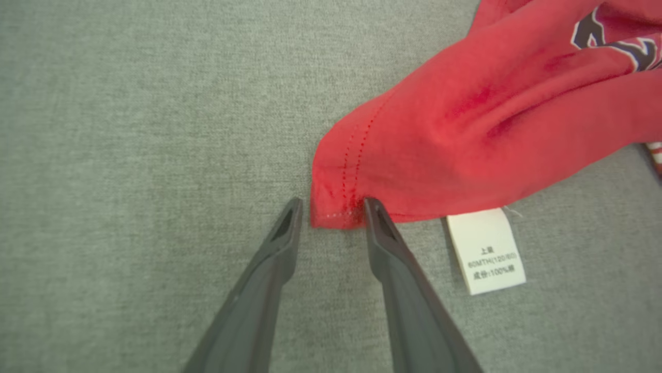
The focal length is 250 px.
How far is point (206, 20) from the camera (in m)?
0.114
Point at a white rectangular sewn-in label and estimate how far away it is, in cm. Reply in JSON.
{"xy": [481, 233], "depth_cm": 10.2}
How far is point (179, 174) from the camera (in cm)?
9.1
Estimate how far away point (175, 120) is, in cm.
9.7
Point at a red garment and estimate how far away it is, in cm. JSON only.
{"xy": [527, 101], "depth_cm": 10.4}
